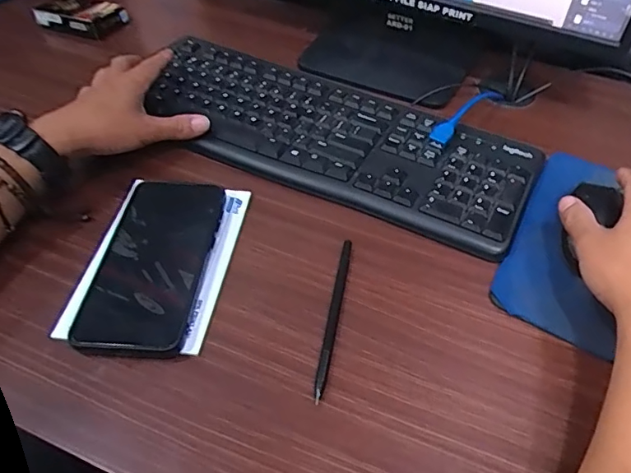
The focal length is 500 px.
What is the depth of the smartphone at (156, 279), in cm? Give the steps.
Opposite edges: (173, 183), (122, 352)
True size across the line of sight ≈ 14.1 cm
Size in pixels = √((173 - 122)² + (352 - 183)²) = 177 px
Distance = focal length · true size / size in pixels = 500 · 14.1 / 177 = 39.8 cm
